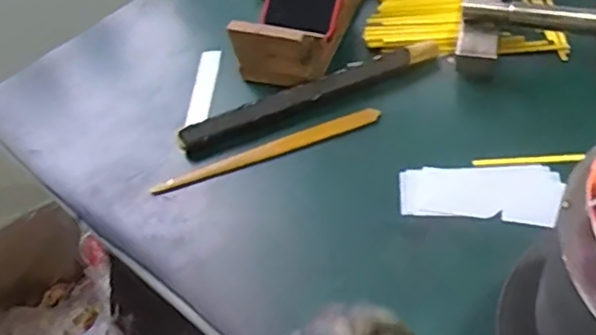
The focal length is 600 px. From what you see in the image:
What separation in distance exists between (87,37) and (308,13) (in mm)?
261

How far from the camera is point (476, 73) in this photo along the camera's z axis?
1.847 feet

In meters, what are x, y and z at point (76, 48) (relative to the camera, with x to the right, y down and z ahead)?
(-0.246, -0.135, 0.694)

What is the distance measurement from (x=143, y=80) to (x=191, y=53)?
5.8 cm

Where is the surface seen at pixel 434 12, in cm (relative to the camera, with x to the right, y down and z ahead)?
(14.7, -16.7, 62.4)

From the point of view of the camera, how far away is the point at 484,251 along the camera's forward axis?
0.446 metres

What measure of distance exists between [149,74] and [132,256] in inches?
8.54

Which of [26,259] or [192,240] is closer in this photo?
[192,240]

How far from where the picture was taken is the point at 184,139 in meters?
0.559

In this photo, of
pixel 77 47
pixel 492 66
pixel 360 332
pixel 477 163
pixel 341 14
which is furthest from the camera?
pixel 77 47

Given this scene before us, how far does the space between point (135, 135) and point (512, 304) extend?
37.8cm

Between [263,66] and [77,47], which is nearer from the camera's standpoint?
[263,66]

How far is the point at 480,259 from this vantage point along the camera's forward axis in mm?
441

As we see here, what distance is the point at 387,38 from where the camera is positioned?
600 millimetres

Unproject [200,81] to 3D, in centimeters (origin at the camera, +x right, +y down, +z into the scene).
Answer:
(-10.0, -8.9, 62.7)

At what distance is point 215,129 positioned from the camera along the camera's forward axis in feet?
1.845

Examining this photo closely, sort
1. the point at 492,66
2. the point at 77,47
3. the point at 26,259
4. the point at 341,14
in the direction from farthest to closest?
the point at 26,259
the point at 77,47
the point at 341,14
the point at 492,66

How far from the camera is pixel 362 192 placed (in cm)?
50.0

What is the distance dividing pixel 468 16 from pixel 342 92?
14.2 cm

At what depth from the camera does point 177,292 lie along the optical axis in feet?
1.553

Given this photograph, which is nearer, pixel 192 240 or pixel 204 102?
pixel 192 240

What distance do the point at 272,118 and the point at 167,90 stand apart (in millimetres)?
129

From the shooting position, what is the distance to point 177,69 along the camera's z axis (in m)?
0.641
